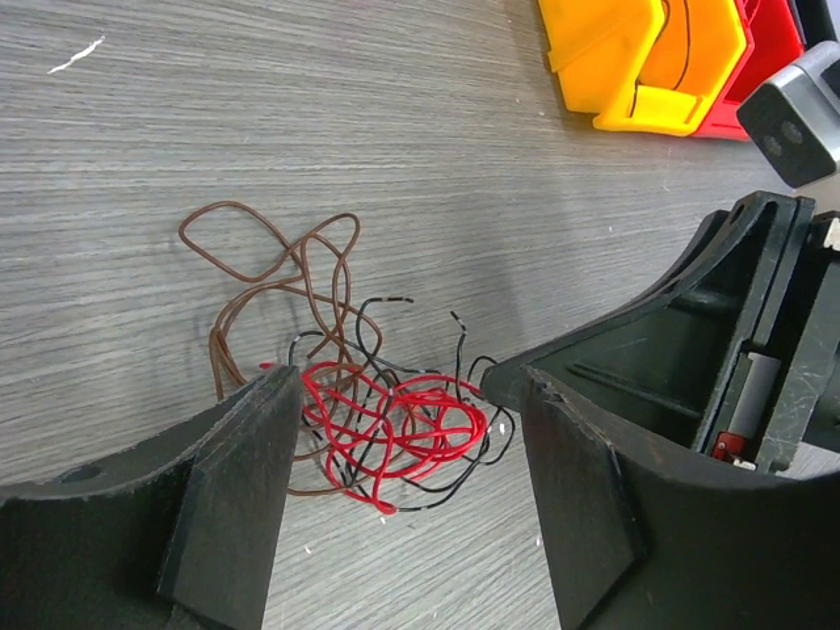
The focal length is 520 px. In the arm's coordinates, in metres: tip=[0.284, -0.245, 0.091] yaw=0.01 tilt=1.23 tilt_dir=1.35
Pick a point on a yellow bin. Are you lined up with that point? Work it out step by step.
Yellow bin: at (646, 53)
Spot straight below the gripper: (319, 403)
Error right in the image ~ 0.161 m
Error up in the image ~ 0.204 m
Image right, in the arm's axes = (cos(yaw), sin(yaw)) = (cos(0.01), sin(0.01)) = (1.000, 0.010)
Image up, in the arm's axes = (-sin(yaw), cos(yaw)) = (-0.010, 1.000)
Move = error right * image right + error up * image up = 0.161 * (1.000, 0.010) + 0.204 * (-0.010, 1.000) = (0.159, 0.206) m
Goal = tip + move = (0.284, -0.245) + (0.159, 0.206) = (0.443, -0.039) m
Length of the move = sqrt(0.159**2 + 0.206**2) = 0.260 m
Lined up (within 0.02 m)? 0.260 >= 0.02, so no
